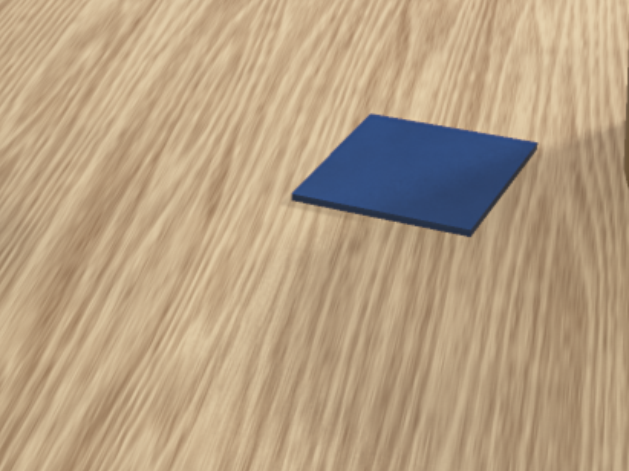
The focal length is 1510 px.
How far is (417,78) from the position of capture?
65.5cm

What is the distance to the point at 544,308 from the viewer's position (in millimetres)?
500

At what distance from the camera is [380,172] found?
578mm

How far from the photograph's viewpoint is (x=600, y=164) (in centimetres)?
58.2

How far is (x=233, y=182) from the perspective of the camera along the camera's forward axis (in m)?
0.58

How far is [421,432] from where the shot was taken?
1.466 ft
